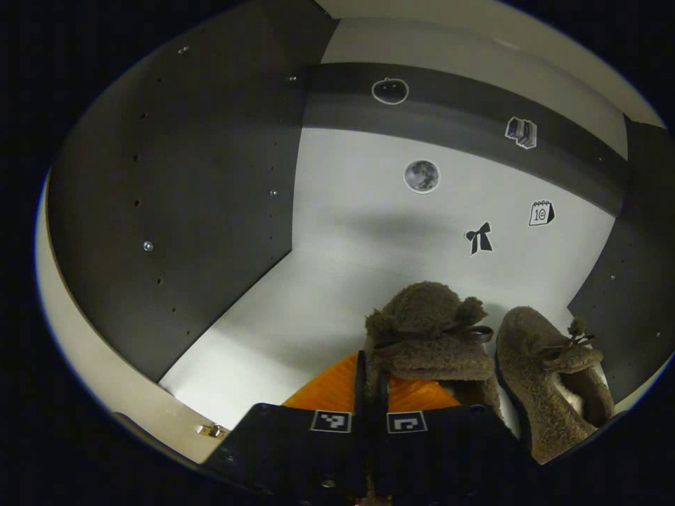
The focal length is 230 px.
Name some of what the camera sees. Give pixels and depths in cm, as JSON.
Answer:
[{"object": "bow", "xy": [479, 235], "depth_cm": 24.0}, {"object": "calendar", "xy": [541, 212], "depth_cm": 19.0}, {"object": "moon", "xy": [422, 176], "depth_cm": 22.0}, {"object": "back panel", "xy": [365, 211], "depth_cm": 26.6}]

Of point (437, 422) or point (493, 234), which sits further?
point (493, 234)

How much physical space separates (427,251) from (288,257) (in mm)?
187

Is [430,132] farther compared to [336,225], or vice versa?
[336,225]

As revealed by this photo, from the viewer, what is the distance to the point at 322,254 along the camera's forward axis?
32.2cm

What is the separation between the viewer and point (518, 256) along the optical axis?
0.775 feet

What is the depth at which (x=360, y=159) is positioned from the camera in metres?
0.229

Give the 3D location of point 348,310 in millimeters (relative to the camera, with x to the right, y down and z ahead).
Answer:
(10, 66, 223)

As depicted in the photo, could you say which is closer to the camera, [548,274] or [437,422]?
[437,422]

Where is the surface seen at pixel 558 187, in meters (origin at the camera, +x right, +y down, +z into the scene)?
(0.262, -0.095, 0.162)

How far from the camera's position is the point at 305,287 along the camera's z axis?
0.250 meters

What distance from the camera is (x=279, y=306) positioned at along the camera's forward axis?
218 millimetres

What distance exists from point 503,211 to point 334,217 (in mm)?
212

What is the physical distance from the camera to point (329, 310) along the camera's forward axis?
0.725 feet

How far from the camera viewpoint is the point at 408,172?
0.730ft

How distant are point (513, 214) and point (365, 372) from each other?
0.256 m

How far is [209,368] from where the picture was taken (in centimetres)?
13.5

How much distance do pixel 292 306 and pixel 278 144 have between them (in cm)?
18.9
